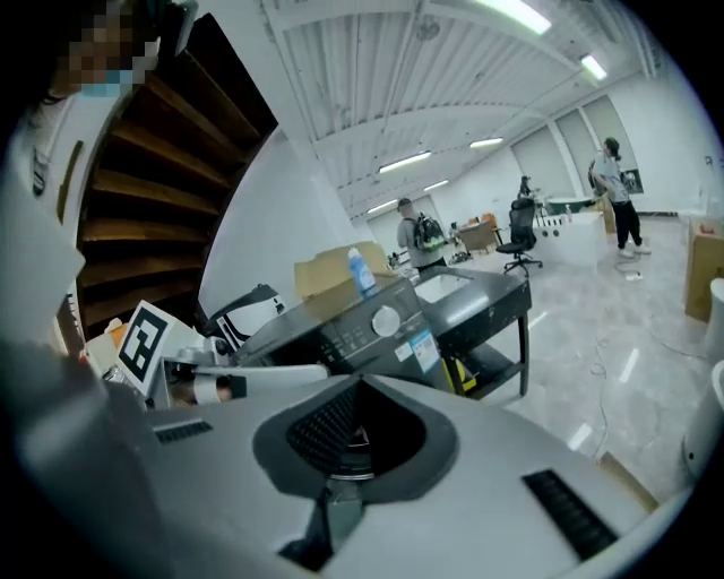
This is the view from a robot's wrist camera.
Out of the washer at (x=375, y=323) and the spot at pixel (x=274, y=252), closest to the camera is the washer at (x=375, y=323).
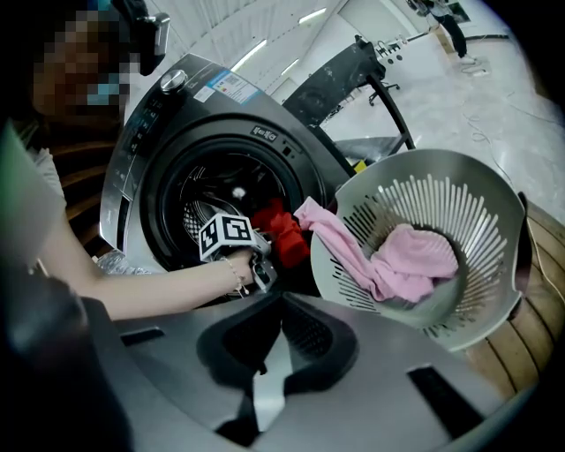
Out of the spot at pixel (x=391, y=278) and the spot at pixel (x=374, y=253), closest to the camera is the spot at pixel (x=391, y=278).
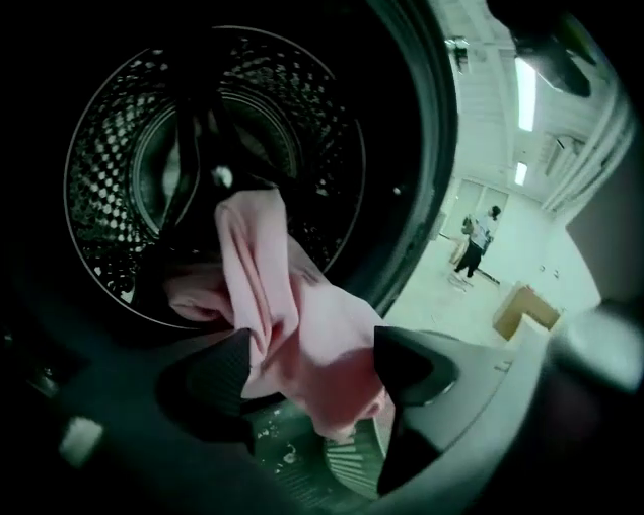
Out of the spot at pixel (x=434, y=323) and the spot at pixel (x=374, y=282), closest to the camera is the spot at pixel (x=374, y=282).
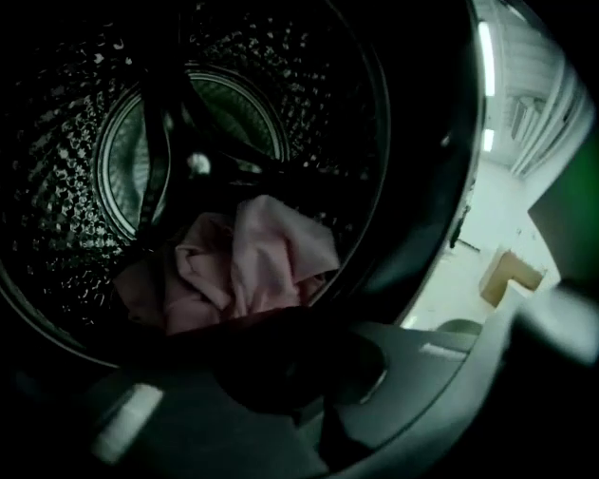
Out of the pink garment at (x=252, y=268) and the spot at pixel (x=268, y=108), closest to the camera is the pink garment at (x=252, y=268).
